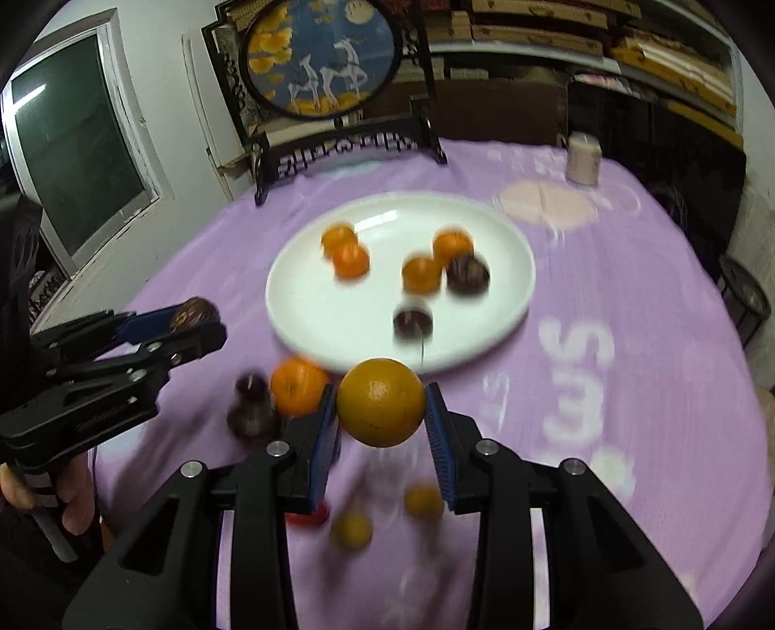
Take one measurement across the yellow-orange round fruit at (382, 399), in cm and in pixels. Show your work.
Actual size ≈ 3.5 cm
Opposite edges: (382, 358), (382, 448)
Size in the image = 448 - 358 = 90 px
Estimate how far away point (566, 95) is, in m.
0.718
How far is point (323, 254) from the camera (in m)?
0.339
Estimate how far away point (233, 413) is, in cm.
19.2
